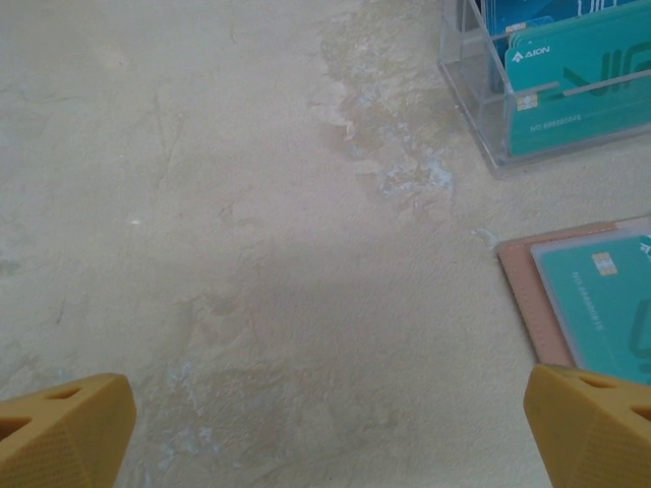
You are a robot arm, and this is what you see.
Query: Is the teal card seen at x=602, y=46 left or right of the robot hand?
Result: right
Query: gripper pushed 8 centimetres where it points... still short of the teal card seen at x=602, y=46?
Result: yes
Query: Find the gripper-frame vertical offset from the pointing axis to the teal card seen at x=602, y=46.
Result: 7.4 centimetres up
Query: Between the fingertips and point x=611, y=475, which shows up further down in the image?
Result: point x=611, y=475
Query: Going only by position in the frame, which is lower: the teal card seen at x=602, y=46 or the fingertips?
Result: the fingertips
